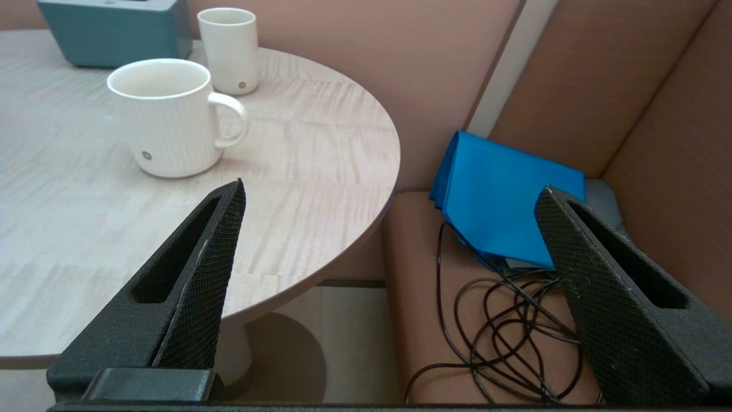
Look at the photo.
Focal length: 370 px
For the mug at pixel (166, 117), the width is 10.9 cm.
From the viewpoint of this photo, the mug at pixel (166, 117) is 33.2 cm away.
